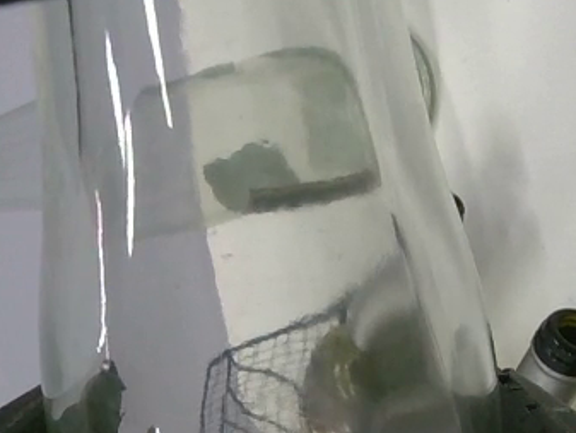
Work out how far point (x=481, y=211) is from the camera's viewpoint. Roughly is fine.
36 centimeters

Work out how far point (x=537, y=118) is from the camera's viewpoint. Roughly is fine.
31 centimeters

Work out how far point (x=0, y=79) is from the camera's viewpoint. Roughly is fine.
63 centimeters

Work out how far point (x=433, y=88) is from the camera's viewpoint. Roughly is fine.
37 centimeters

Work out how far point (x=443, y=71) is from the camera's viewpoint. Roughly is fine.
36 centimeters

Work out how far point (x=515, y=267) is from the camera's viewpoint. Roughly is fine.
35 centimeters

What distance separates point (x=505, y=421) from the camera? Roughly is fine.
12 centimeters

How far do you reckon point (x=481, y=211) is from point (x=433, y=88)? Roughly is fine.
7 centimeters

